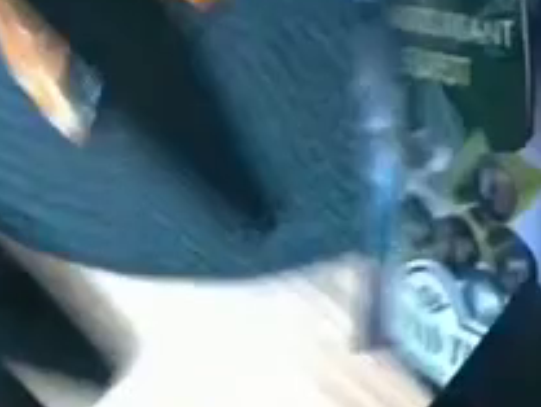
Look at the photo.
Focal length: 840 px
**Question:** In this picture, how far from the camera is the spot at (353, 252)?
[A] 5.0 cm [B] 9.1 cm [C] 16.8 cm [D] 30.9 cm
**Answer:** [C]

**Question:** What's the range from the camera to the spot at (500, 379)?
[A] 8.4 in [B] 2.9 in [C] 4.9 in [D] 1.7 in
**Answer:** [B]

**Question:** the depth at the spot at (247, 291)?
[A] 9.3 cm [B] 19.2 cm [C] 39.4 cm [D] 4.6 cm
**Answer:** [B]

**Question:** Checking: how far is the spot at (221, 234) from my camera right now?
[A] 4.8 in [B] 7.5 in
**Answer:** [B]

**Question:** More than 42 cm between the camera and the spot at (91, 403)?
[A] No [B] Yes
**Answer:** [A]

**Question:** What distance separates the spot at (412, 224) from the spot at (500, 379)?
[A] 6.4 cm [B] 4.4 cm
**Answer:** [A]

